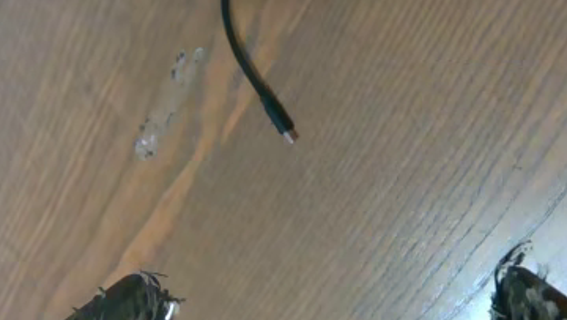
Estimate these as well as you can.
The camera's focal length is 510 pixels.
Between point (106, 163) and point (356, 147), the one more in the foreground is point (356, 147).
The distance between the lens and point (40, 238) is 0.37 m.
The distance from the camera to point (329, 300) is 0.30 m.
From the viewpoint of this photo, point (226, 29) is 0.29 m away.
